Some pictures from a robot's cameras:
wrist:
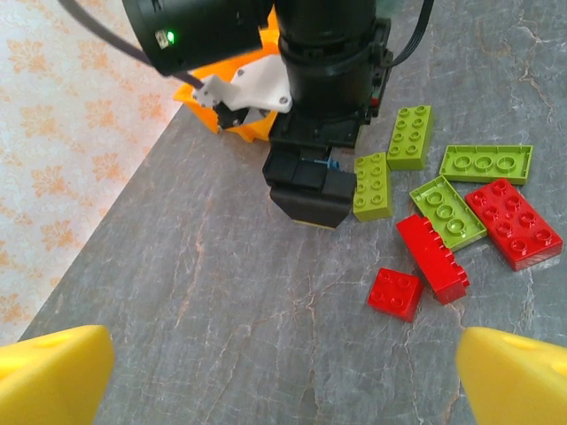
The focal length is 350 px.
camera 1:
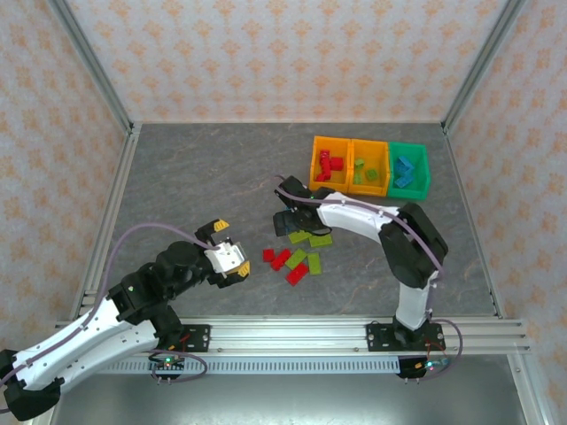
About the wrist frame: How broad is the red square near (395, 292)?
About 3.6 cm.

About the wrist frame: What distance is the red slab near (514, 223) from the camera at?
About 24.7 cm.

